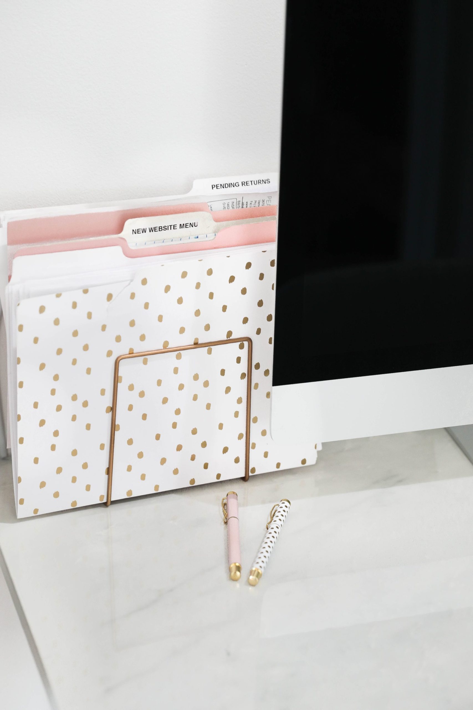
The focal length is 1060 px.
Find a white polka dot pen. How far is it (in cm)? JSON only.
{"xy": [269, 540], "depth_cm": 100.0}
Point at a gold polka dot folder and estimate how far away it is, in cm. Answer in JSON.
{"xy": [148, 382], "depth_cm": 101.7}
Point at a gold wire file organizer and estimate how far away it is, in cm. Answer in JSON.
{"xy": [167, 351], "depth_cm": 101.0}
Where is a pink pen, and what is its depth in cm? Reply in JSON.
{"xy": [232, 534], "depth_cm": 100.4}
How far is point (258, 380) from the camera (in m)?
1.056
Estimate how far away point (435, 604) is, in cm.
95.2
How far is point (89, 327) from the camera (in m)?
0.983
